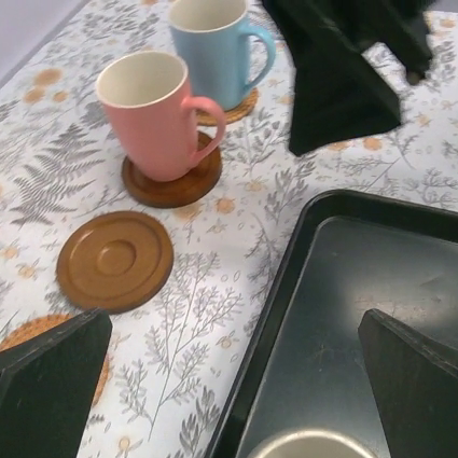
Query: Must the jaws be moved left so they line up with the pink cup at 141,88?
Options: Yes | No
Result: Yes
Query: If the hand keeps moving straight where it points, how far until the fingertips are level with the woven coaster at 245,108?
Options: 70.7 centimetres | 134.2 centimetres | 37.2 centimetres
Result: 37.2 centimetres
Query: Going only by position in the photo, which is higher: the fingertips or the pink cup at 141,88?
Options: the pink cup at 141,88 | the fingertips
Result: the pink cup at 141,88
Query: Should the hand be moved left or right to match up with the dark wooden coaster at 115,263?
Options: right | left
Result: left
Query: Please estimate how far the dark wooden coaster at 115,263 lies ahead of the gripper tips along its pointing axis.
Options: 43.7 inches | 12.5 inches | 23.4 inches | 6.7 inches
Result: 6.7 inches
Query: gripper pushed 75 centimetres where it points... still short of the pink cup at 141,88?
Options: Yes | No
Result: No
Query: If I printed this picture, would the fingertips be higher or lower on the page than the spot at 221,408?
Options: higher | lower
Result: higher
